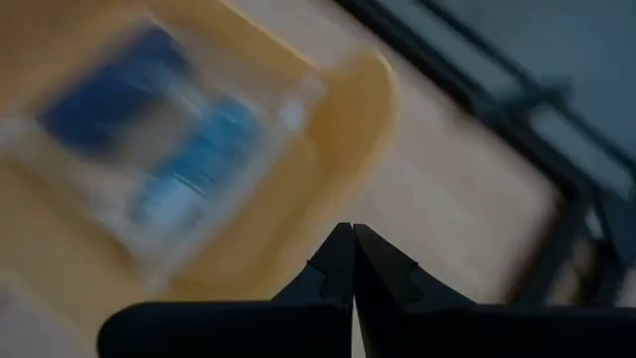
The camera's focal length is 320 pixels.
(1) Need depth of the spot at pixel (439, 130) from the camera.
A) 6.7 inches
B) 21.8 inches
C) 39.5 inches
D) 12.1 inches
Solution: D)
(2) What depth does the camera see the spot at pixel (556, 156) at?
A) 12.6 inches
B) 26.2 inches
Solution: A)
(3) Please determine how far apart the spot at pixel (470, 156) and the spot at pixel (439, 130) are.
A) 1.5 inches
B) 3.3 inches
C) 2.2 inches
Solution: A)
(4) How far back from the lens is the spot at pixel (504, 237)?
A) 17.6 inches
B) 7.6 inches
C) 26.6 inches
D) 11.6 inches
Solution: D)
(5) Estimate how far from the lens the spot at pixel (470, 156) is.
A) 12.1 inches
B) 19.8 inches
C) 4.5 inches
D) 7.4 inches
Solution: A)
(6) How far apart, point to point, are the spot at pixel (504, 237) and the spot at pixel (391, 237)?
A) 1.0 inches
B) 4.3 inches
C) 2.1 inches
Solution: B)
